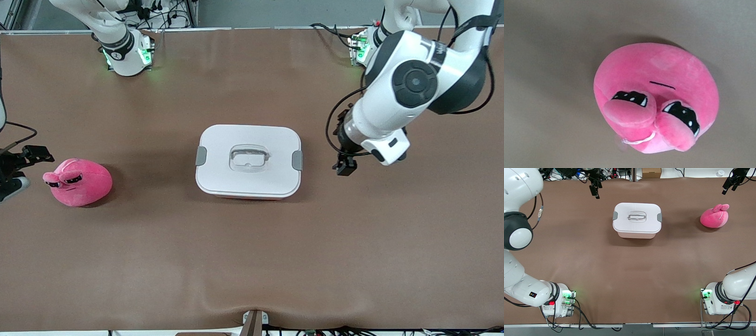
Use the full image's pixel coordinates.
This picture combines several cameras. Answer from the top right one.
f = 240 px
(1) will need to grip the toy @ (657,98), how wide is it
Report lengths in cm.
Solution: 17.8 cm
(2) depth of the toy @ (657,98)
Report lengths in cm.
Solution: 28.8 cm
